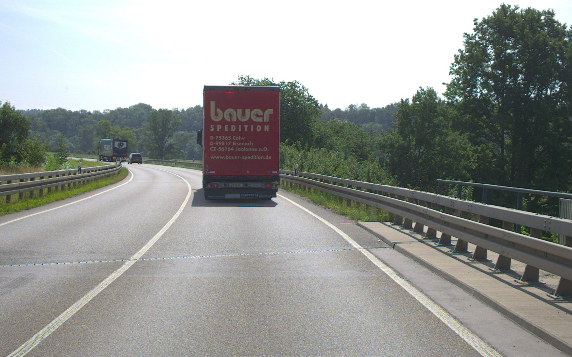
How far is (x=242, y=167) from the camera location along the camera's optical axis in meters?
33.4

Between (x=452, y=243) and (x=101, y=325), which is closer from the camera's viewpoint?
(x=101, y=325)

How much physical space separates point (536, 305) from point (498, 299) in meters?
0.51

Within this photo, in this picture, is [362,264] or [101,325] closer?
[101,325]

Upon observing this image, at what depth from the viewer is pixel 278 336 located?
8900 mm

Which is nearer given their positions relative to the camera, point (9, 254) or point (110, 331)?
point (110, 331)

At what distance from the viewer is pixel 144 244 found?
58.1ft

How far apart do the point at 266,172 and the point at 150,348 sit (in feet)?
83.4

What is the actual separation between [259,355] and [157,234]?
12.2m

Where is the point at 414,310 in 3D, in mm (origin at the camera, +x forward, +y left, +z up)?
(10354, -1324, -1366)

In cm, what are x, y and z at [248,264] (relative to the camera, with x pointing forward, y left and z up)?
(1488, 51, -130)

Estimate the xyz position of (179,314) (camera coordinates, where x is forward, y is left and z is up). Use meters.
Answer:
(10.04, 1.03, -1.37)

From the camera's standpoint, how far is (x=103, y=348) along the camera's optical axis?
827 centimetres

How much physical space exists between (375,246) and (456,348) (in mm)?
9777

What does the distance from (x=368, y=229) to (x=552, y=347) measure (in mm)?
13431

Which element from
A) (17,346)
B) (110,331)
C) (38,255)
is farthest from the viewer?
(38,255)

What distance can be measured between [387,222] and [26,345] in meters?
15.5

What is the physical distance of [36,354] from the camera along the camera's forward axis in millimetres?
7955

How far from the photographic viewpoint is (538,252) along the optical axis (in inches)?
444

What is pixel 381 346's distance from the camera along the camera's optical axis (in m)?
8.38

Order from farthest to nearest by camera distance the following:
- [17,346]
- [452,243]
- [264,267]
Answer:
[452,243] > [264,267] > [17,346]

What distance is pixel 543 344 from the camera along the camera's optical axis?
853cm

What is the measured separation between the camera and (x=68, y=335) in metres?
8.83
